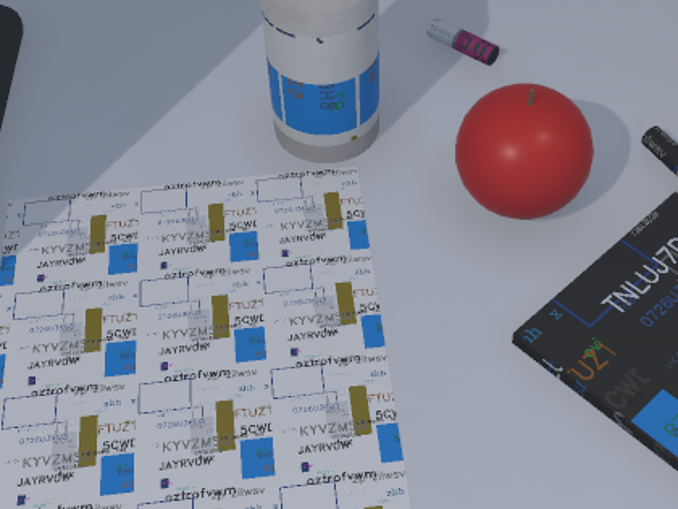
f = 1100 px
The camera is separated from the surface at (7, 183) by 67.5 cm.
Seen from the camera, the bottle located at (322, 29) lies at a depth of 59.7 cm.
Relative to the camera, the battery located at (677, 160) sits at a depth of 65.1 cm.
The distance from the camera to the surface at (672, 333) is 57.6 cm.
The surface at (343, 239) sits 63.7 cm from the camera.
